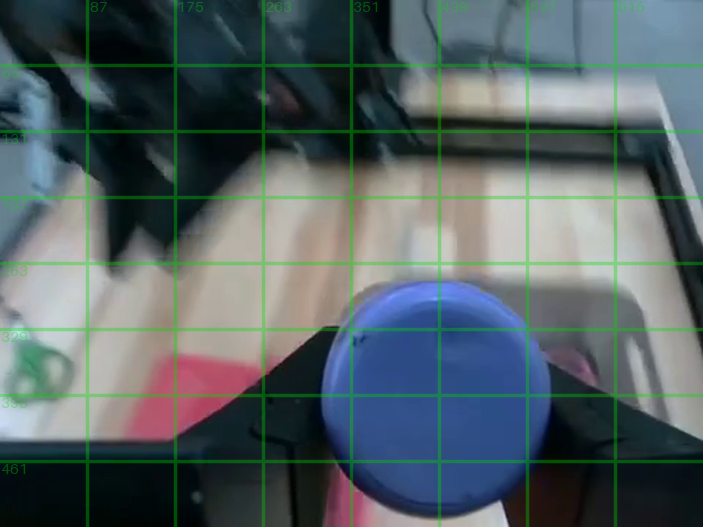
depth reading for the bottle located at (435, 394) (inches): 2.7
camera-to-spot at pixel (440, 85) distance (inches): 26.1
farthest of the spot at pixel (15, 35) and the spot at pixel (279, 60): spot at pixel (15, 35)
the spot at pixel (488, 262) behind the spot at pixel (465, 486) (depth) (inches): 16.8
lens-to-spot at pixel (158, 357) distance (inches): 18.2
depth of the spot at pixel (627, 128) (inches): 22.5
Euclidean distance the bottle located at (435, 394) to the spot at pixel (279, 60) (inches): 7.2
